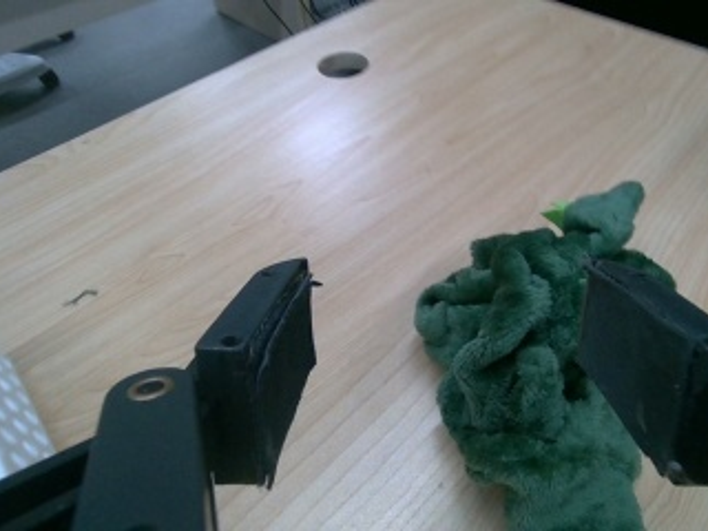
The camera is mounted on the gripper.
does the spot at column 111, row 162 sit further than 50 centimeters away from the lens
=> No.
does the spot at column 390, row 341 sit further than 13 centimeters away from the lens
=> Yes.
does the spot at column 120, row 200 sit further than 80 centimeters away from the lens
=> No.
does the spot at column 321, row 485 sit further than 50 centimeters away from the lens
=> No.
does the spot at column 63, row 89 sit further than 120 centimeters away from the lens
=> Yes.
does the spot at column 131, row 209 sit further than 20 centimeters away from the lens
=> Yes.
